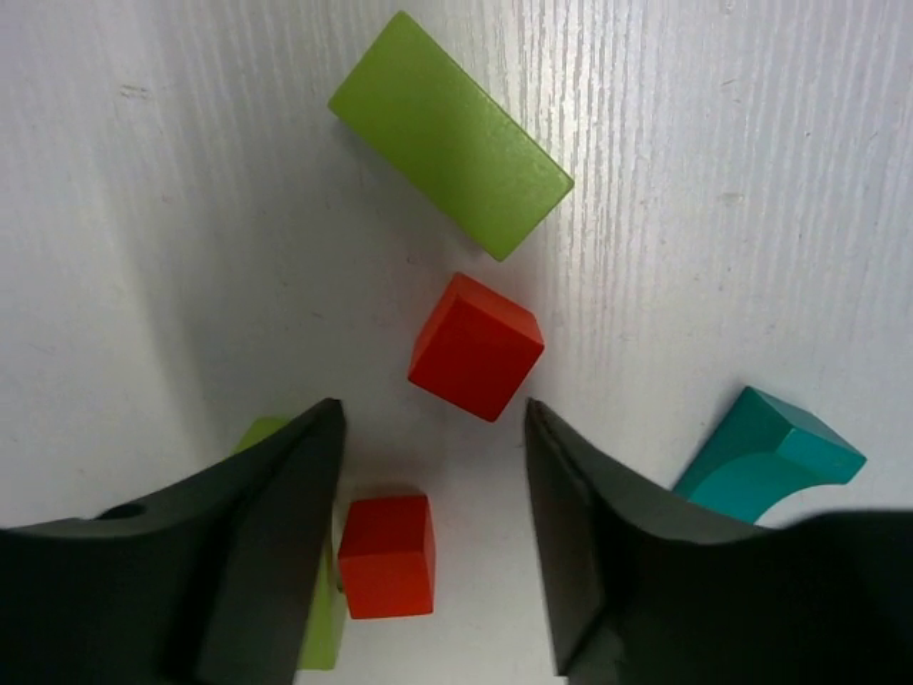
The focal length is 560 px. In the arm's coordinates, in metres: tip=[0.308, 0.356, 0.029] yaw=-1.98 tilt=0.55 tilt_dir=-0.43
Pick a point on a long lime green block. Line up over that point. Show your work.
Long lime green block: at (328, 612)
Spot straight below the gripper: (434, 390)
Gap right in the image ≈ -0.032 m
Gap up in the image ≈ -0.063 m
Image right, in the arm's axes = (cos(yaw), sin(yaw)) = (cos(-1.98), sin(-1.98)) = (-0.398, -0.917)
Image up, in the arm's axes = (-sin(yaw), cos(yaw)) = (0.917, -0.398)
Move = gap right * image right + gap up * image up = -0.032 * (-0.398, -0.917) + (-0.063) * (0.917, -0.398) = (-0.045, 0.054) m
Goal = tip + move = (0.308, 0.356) + (-0.045, 0.054) = (0.263, 0.410) m
Length of the move = sqrt((-0.045)^2 + 0.054^2) = 0.070 m
Lined up before the move (within 0.02 m)? 0.070 >= 0.02, so no
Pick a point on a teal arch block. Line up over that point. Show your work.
Teal arch block: at (768, 453)
Spot straight below the gripper: (434, 390)
Gap right in the image ≈ 0.089 m
Gap up in the image ≈ -0.008 m
Image right, in the arm's axes = (cos(yaw), sin(yaw)) = (cos(-1.98), sin(-1.98)) = (-0.398, -0.917)
Image up, in the arm's axes = (-sin(yaw), cos(yaw)) = (0.917, -0.398)
Move = gap right * image right + gap up * image up = 0.089 * (-0.398, -0.917) + (-0.008) * (0.917, -0.398) = (-0.043, -0.078) m
Goal = tip + move = (0.308, 0.356) + (-0.043, -0.078) = (0.265, 0.278) m
Length of the move = sqrt((-0.043)^2 + (-0.078)^2) = 0.089 m
Lined up before the move (within 0.02 m)? 0.089 >= 0.02, so no
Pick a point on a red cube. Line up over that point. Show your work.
Red cube: at (480, 343)
Spot straight below the gripper: (434, 390)
Gap right in the image ≈ 0.011 m
Gap up in the image ≈ 0.022 m
Image right, in the arm's axes = (cos(yaw), sin(yaw)) = (cos(-1.98), sin(-1.98)) = (-0.398, -0.917)
Image up, in the arm's axes = (-sin(yaw), cos(yaw)) = (0.917, -0.398)
Move = gap right * image right + gap up * image up = 0.011 * (-0.398, -0.917) + 0.022 * (0.917, -0.398) = (0.016, -0.019) m
Goal = tip + move = (0.308, 0.356) + (0.016, -0.019) = (0.324, 0.337) m
Length of the move = sqrt(0.016^2 + (-0.019)^2) = 0.025 m
Lined up before the move (within 0.02 m)? 0.025 >= 0.02, so no
